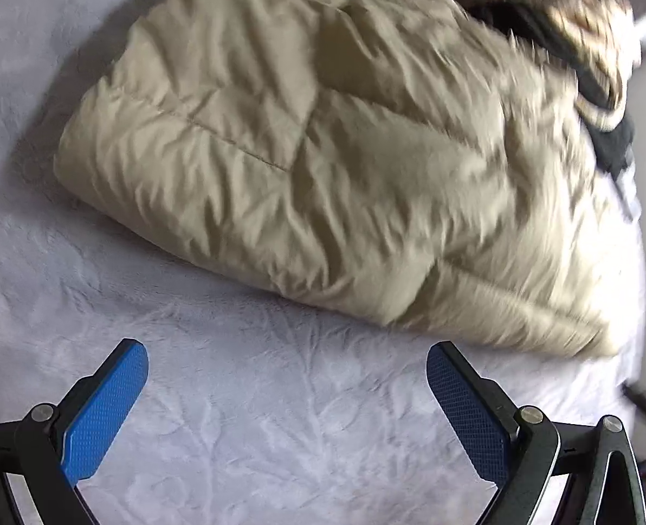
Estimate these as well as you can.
### Pixel 168,74: less than 0.4 meters from camera? Reply YES or NO.
YES

### What depth does the camera see the beige quilted coat near 336,147 at?
0.170 meters

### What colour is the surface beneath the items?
The surface is a pale greyish lavender.

### Work out how far pixel 291,89 is from the beige quilted coat near 336,147.
0.043 meters

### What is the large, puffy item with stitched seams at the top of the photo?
A quilted, padded garment or cover

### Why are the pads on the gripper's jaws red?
They are blue, not red.

